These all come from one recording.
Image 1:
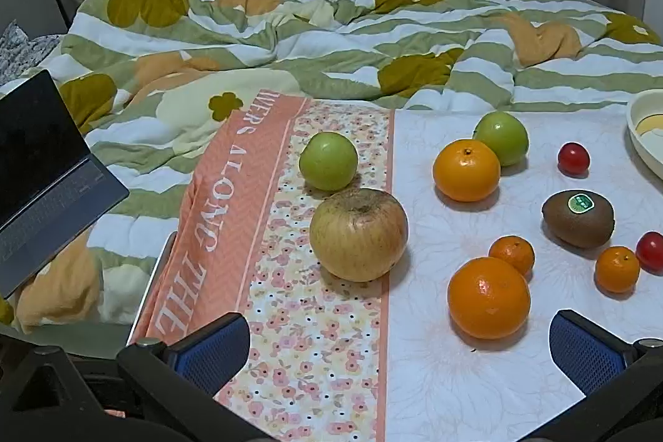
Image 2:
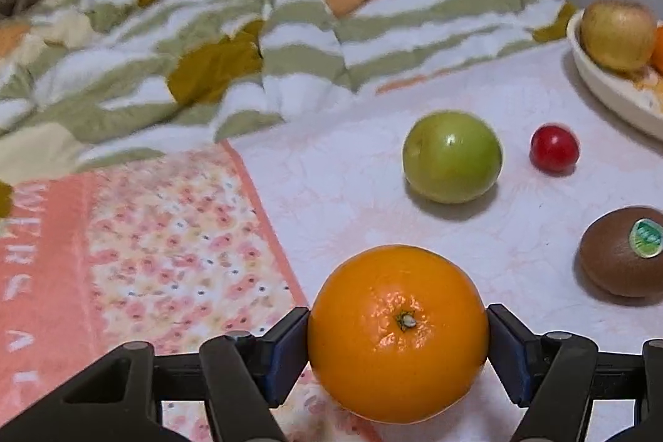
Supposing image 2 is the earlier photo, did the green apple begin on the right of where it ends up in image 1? yes
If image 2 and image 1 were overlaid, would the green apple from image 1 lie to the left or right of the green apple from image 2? left
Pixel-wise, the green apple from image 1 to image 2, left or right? right
